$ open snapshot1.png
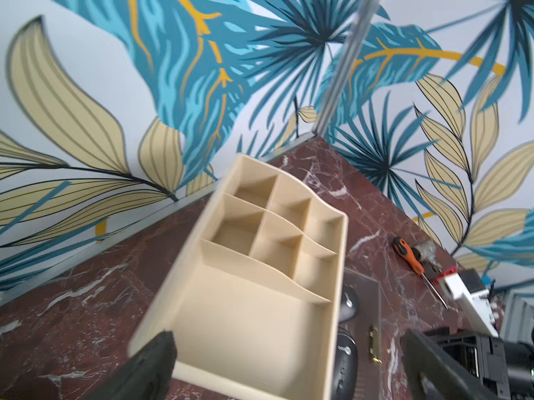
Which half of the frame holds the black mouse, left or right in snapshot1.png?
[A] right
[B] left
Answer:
A
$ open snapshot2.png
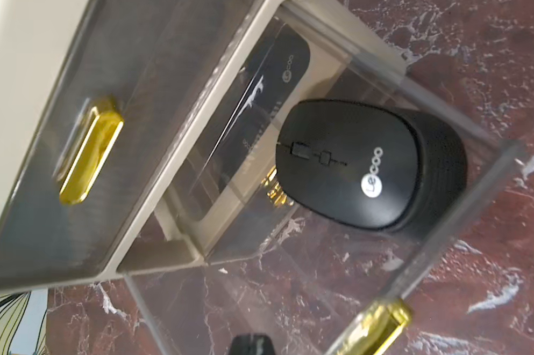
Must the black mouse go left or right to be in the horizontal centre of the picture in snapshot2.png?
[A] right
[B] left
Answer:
B
